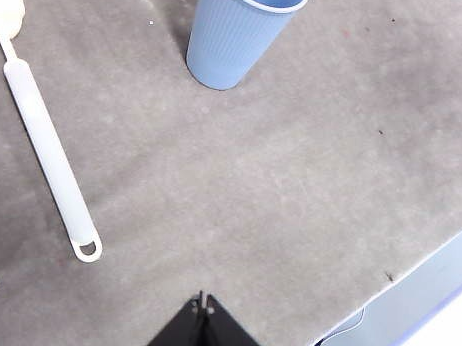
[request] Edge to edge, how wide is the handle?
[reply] Roughly 1.9 centimeters
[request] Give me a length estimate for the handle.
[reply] Roughly 16.7 centimeters
